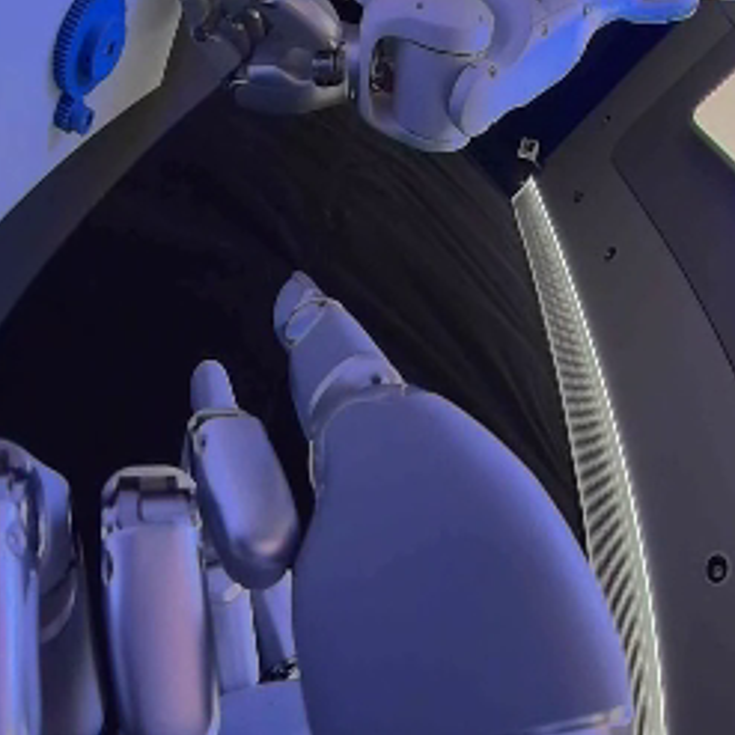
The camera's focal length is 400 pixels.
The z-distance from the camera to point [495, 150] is 291 centimetres.
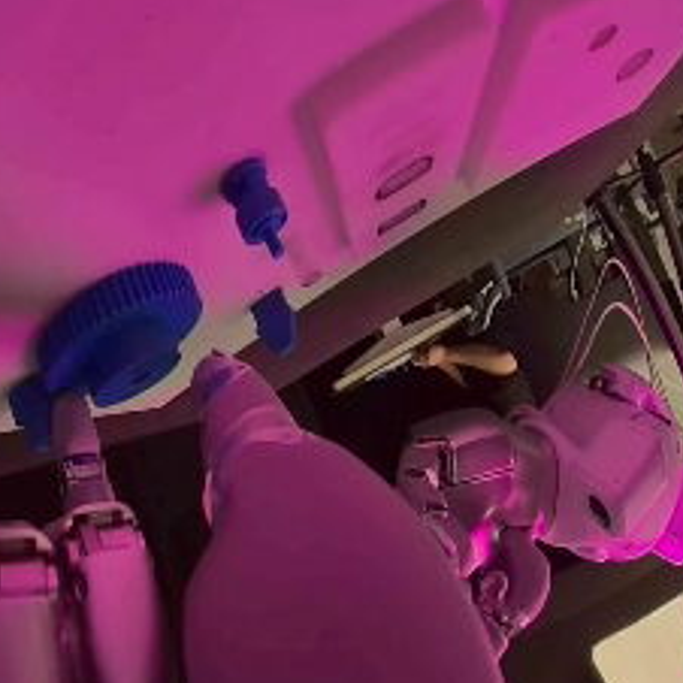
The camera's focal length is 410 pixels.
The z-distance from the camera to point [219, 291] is 17 centimetres.
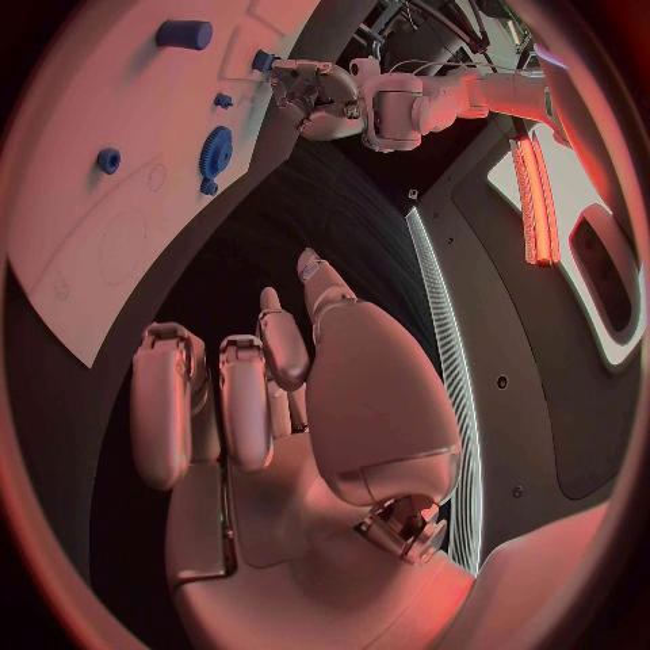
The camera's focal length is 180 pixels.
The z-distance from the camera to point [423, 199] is 253 centimetres.
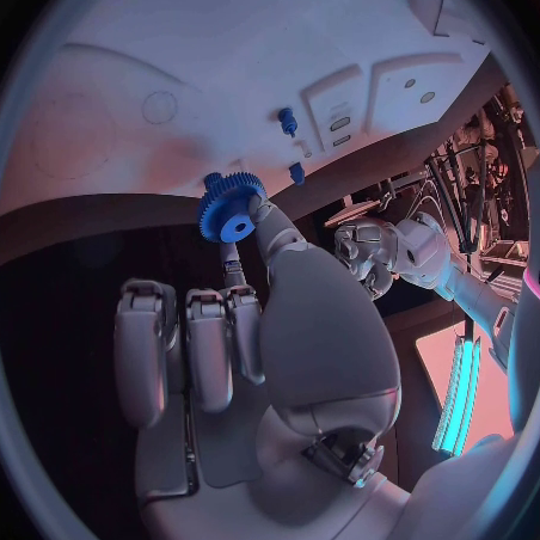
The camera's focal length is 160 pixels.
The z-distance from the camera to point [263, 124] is 13 centimetres.
